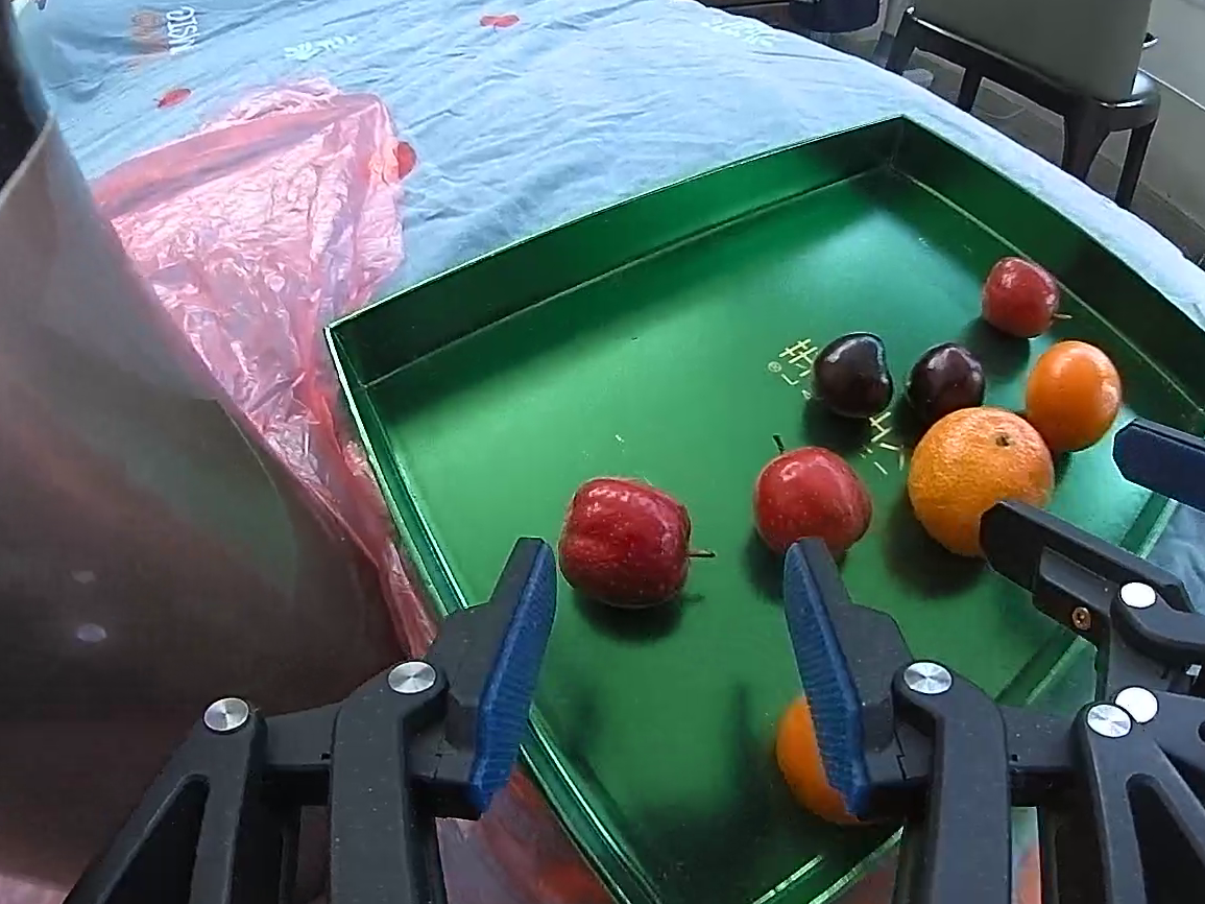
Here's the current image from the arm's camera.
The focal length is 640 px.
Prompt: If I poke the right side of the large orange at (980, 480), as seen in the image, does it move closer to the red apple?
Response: Yes

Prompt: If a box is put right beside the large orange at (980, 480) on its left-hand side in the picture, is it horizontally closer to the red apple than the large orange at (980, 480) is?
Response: Yes

